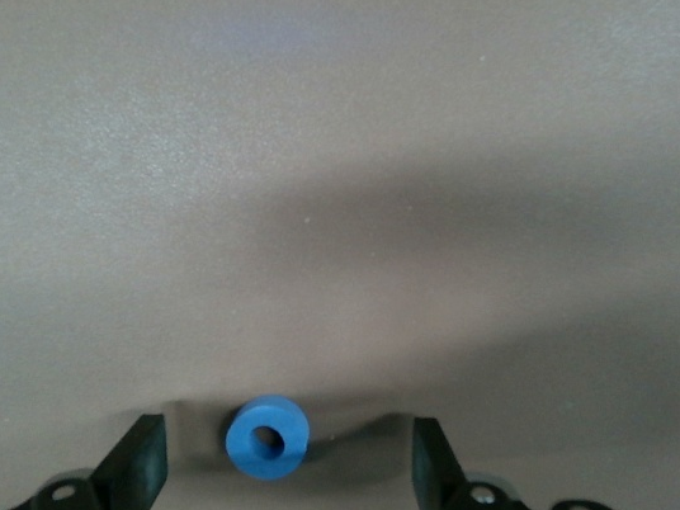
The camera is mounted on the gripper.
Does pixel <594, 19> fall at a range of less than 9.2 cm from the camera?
No.
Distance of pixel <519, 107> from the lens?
Roughly 14.4 cm.
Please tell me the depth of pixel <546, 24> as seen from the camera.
Roughly 14.0 cm.
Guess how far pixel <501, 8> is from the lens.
Roughly 14.0 cm.
